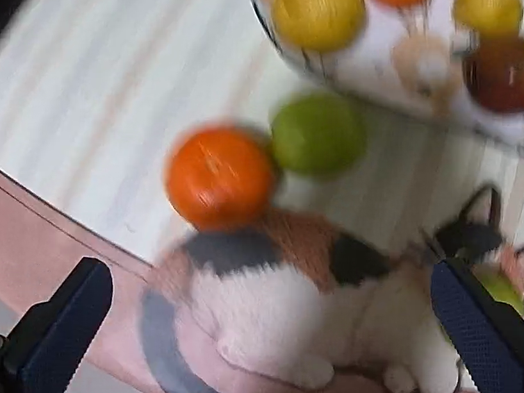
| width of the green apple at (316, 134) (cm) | 6 |
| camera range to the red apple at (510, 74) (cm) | 22 |
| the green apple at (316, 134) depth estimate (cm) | 22 |
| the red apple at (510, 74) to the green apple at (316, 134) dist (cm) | 14 |
